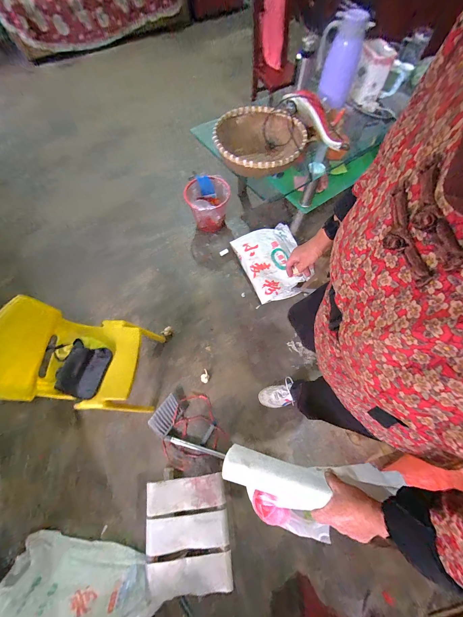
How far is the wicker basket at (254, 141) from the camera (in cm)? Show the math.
Edge pixels: (212, 139), (308, 139)
Physical size ≈ 39.1 cm
Apparent size = 308 − 212 = 96 px
Focal length ≈ 240 px
Distance from the camera = focal length × physical size ÷ apparent size = 240 × 39.1 ÷ 96 = 97.8 cm
